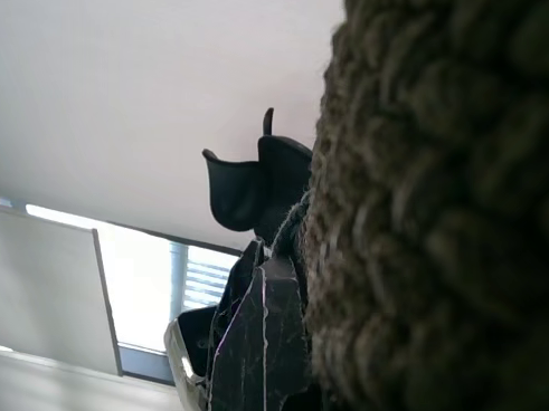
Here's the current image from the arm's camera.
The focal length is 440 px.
1. depth from camera for pixel (351, 82)
[A] 43 millimetres
[B] 77 millimetres
[C] 24 millimetres
[B] 77 millimetres
2. Pixel (452, 225) or pixel (280, 299): which one is farther away from the camera?
[A] pixel (452, 225)
[B] pixel (280, 299)
[B] pixel (280, 299)
3. depth from camera for pixel (255, 395)
[A] 117 millimetres
[B] 67 millimetres
[B] 67 millimetres
4. What's the as-the-crow-flies distance from pixel (351, 82) to pixel (255, 395)?
[A] 55 millimetres
[B] 88 millimetres
[C] 34 millimetres
[D] 21 millimetres
[A] 55 millimetres
5. Q: distance between pixel (472, 82) and pixel (280, 299)?
[A] 92 millimetres
[B] 47 millimetres
[B] 47 millimetres
6. Say the depth of pixel (376, 67).
[A] 38 millimetres
[B] 71 millimetres
[C] 134 millimetres
[B] 71 millimetres
